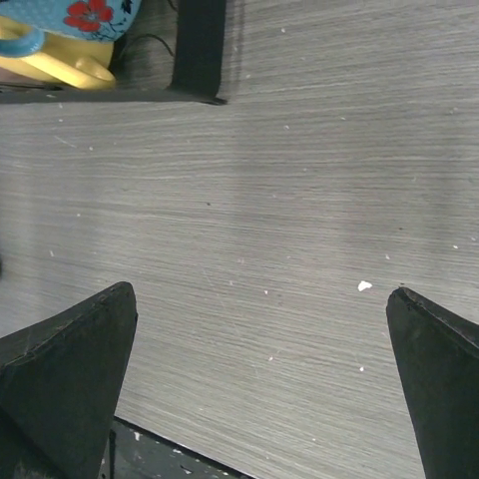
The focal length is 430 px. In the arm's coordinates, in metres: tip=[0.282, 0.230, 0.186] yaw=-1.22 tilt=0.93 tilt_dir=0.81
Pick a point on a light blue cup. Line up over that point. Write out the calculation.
Light blue cup: at (93, 20)
Going straight down, the gripper lands at: (392, 254)
Offset right in the picture ≈ -0.147 m
Offset up in the picture ≈ 0.143 m
Picture right, in the arm's axes = (cos(yaw), sin(yaw)) = (cos(-1.22), sin(-1.22)) = (0.344, -0.939)
Picture up, in the arm's axes = (-sin(yaw), cos(yaw)) = (0.939, 0.344)
Move = offset right × picture right + offset up × picture up = -0.147 × (0.344, -0.939) + 0.143 × (0.939, 0.344) = (0.084, 0.187) m
New position = tip + move = (0.282, 0.230) + (0.084, 0.187) = (0.366, 0.417) m
Length of the move = √(0.084² + 0.187²) = 0.205 m
Lined up before moving (within 0.02 m)? 0.205 ≥ 0.02, so no
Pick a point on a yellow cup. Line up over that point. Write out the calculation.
Yellow cup: at (70, 62)
Going straight down, the gripper lands at: (392, 254)
Offset right in the picture ≈ -0.225 m
Offset up in the picture ≈ 0.143 m
Picture right, in the arm's axes = (cos(yaw), sin(yaw)) = (cos(-1.22), sin(-1.22)) = (0.344, -0.939)
Picture up, in the arm's axes = (-sin(yaw), cos(yaw)) = (0.939, 0.344)
Move = offset right × picture right + offset up × picture up = -0.225 × (0.344, -0.939) + 0.143 × (0.939, 0.344) = (0.057, 0.260) m
New position = tip + move = (0.282, 0.230) + (0.057, 0.260) = (0.339, 0.490) m
Length of the move = √(0.057² + 0.260²) = 0.266 m
Lined up before moving (within 0.02 m)? 0.266 ≥ 0.02, so no
